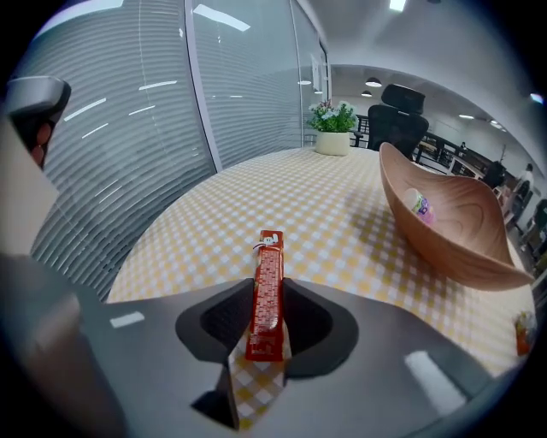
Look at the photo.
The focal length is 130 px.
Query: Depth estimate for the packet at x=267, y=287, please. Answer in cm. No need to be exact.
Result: Somewhere near 10 cm.
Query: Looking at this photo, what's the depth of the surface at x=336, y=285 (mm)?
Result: Maybe 108 mm.
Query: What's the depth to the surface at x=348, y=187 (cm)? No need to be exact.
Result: It's about 24 cm away.
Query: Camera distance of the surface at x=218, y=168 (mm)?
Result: 514 mm or so.
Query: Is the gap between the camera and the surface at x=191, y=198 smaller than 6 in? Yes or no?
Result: no
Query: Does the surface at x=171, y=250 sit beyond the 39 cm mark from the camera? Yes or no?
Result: no
